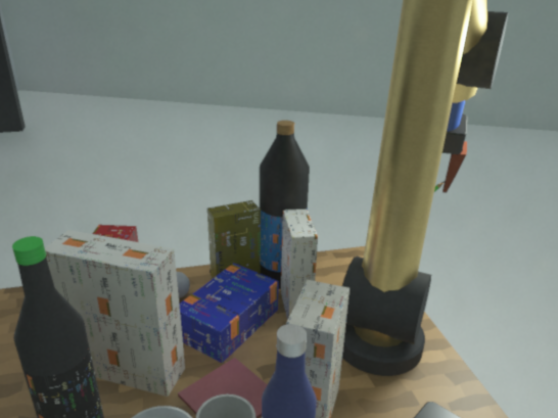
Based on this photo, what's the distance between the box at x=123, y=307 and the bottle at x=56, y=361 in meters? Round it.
0.13 m.
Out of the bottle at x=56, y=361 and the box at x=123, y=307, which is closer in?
The bottle.
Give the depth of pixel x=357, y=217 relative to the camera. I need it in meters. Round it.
2.57 m.
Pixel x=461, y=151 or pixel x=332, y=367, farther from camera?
Pixel x=461, y=151.
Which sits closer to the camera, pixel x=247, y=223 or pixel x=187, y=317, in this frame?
Pixel x=187, y=317.
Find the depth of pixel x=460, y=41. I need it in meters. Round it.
0.63 m.
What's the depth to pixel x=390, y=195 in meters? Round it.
0.70 m.
